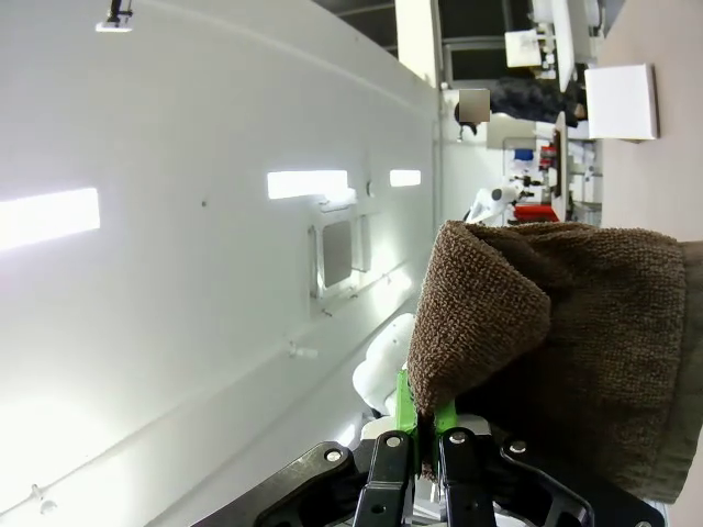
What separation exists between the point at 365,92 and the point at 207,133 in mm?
2044

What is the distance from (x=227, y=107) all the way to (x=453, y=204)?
163.63 inches

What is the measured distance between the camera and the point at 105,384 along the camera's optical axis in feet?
4.986

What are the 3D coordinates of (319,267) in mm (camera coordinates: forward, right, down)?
(3001, -197, -62)

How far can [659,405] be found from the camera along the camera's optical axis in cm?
9.6

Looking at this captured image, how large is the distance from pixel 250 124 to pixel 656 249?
2426 mm

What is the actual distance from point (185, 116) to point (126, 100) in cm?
35.8

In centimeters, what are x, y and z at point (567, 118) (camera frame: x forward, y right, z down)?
(182.2, 119.8, -85.1)

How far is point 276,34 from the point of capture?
2.342 metres

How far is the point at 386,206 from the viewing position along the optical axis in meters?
4.039

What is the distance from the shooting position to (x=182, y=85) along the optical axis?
1.770 m

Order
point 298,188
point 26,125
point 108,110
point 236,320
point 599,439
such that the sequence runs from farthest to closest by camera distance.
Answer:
point 298,188 → point 236,320 → point 108,110 → point 26,125 → point 599,439

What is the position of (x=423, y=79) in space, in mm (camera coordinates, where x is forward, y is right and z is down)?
(4987, 1070, -2687)

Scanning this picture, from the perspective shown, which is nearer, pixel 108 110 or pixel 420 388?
pixel 420 388

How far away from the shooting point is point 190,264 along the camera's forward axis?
1.957m

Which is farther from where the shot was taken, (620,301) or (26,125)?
(26,125)

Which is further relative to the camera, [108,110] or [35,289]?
[108,110]

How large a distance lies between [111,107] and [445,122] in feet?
15.942

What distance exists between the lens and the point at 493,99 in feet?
7.072

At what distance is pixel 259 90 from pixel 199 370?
5.605ft

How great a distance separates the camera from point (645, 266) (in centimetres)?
10.2

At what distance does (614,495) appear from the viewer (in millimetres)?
64

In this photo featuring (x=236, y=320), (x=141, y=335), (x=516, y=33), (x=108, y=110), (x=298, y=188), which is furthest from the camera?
(x=516, y=33)
